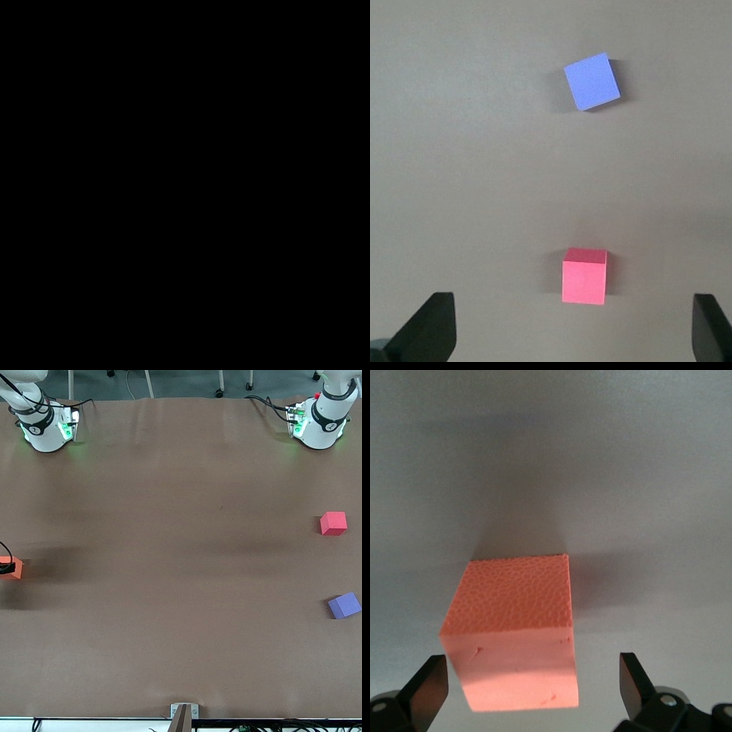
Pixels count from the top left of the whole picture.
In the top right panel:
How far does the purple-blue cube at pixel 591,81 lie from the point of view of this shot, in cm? 54.0 cm.
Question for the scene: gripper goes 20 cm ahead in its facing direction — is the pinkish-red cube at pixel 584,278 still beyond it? Yes.
